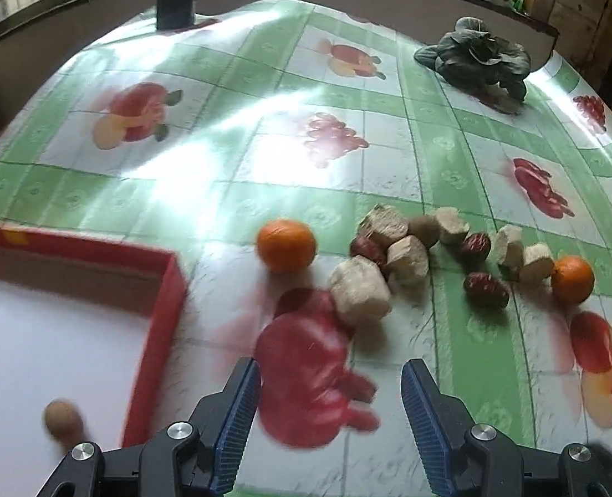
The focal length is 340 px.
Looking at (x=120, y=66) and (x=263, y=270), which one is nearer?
(x=263, y=270)

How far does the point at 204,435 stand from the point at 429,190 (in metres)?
0.24

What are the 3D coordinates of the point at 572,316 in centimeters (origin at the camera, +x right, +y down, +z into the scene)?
(19.0, 4.4, 18.6)

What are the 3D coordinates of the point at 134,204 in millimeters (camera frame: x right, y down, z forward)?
(-127, -35, 231)

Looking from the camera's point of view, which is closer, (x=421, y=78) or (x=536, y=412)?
(x=536, y=412)

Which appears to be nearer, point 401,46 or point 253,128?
point 253,128

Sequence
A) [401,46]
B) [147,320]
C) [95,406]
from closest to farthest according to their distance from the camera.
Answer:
[95,406] < [147,320] < [401,46]

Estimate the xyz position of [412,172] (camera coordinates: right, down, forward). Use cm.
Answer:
(8.5, -6.3, 26.6)

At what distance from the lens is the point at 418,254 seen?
189 millimetres

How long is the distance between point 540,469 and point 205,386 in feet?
0.47

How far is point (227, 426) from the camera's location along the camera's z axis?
7.6cm

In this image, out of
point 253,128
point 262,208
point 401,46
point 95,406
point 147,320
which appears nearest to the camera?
point 95,406

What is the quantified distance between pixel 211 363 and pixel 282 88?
0.30 metres

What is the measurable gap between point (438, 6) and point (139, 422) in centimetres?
138.4

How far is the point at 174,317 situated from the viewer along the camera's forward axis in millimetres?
168

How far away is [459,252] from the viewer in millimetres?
206

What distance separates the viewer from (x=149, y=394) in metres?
0.14

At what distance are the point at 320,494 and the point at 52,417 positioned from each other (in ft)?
0.42

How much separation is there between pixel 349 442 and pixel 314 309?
0.07 m

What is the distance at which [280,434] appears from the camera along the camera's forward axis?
5.47 inches

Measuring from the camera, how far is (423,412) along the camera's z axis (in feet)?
0.28

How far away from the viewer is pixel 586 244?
23.5 centimetres

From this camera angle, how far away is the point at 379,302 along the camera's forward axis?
16.4cm
